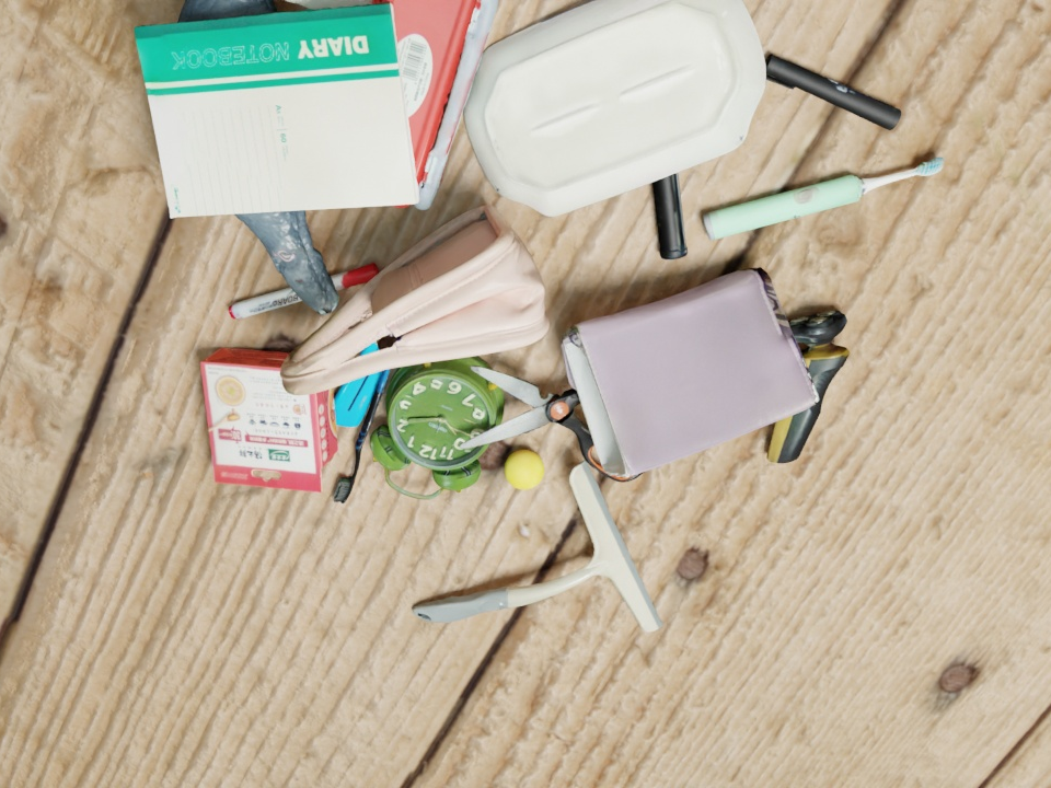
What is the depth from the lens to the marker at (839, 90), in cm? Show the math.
Edges: (765, 64), (899, 120)
Real span parallel to the image plane ≈ 12.9 cm
Apparent span = √((899 - 765)² + (120 - 64)²) = 145 px
Focal length ≈ 1000 px
Depth = focal length · real span / apparent span = 1000 · 12.9 / 145 = 89.0 cm
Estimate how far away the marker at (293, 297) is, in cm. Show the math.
Edges: (229, 314), (379, 271)
Real span parallel to the image plane ≈ 14.6 cm
Apparent span = √((379 - 229)² + (314 - 271)²) = 156 px
Depth = focal length · real span / apparent span = 1000 · 14.6 / 156 = 93.6 cm
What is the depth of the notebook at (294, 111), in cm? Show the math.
Edges: (149, 111), (406, 111)
Real span parallel to the image plane ≈ 20.1 cm
Apparent span = 406 - 149 = 257 px
Depth = focal length · real span / apparent span = 1000 · 20.1 / 257 = 78.2 cm
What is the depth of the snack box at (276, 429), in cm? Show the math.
Edges: (268, 350), (268, 487)
Real span parallel to the image plane ≈ 13.2 cm
Apparent span = 487 - 350 = 137 px
Depth = focal length · real span / apparent span = 1000 · 13.2 / 137 = 96.4 cm
